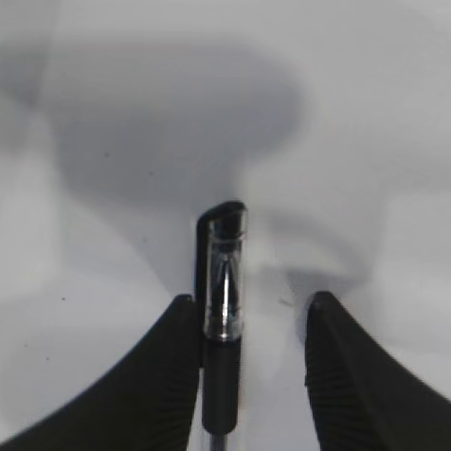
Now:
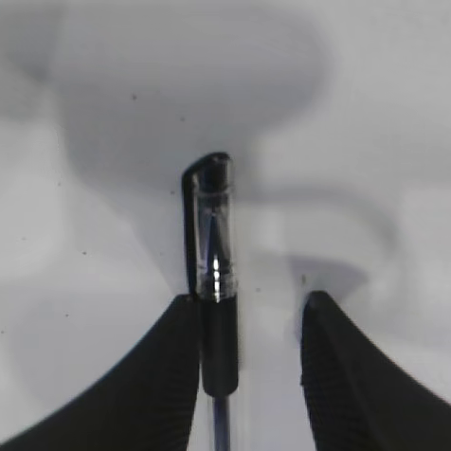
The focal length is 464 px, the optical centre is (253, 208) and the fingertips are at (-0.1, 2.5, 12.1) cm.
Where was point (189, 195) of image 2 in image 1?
[204, 239]
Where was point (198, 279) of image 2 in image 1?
[206, 318]
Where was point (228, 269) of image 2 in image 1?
[236, 311]
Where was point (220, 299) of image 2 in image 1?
[226, 340]
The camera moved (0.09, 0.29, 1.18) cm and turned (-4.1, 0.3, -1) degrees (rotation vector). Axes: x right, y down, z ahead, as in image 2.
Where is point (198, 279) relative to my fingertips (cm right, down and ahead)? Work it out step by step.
Same point in image 1: (206, 318)
Lens distortion: small
With the camera's turn undone = (206, 318) rotated by (4.1, -0.3, 1) degrees = (203, 283)
Disparity in x = 203 − 198 = 5 px, too small to triangulate
Depth ≈ 11.1 cm
Right of the camera = (x − centre x) × depth ÷ focal length = (198 − 253) × 11.1 ÷ 464 = -1.3 cm
Down from the camera = (y − centre y) × depth ÷ focal length = (279 − 208) × 11.1 ÷ 464 = 1.7 cm
Offset = (right, down, depth) − fingertips = (-1.3, 1.7, 11.1) − (-0.1, 2.5, 12.1) = (-1.2, -0.8, -1.0) cm
Between the fingers? maybe
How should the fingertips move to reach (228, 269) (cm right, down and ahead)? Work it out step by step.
Same point in image 1: (236, 311)
Lens distortion: small
With the camera's turn undone = (236, 311) rotated by (4.1, -0.3, 1) degrees = (232, 276)
Disparity in y = 276 − 269 = 7 px, too small to triangulate
Depth ≈ 11.0 cm
Right of the camera = (x − centre x) × depth ÷ focal length = (228 − 253) × 11.0 ÷ 464 = -0.6 cm
Down from the camera = (y − centre y) × depth ÷ focal length = (269 − 208) × 11.0 ÷ 464 = 1.4 cm
Offset = (right, down, depth) − fingertips = (-0.6, 1.4, 11.0) − (-0.1, 2.5, 12.1) = (-0.5, -1.1, -1.1) cm
Between the fingers? maybe
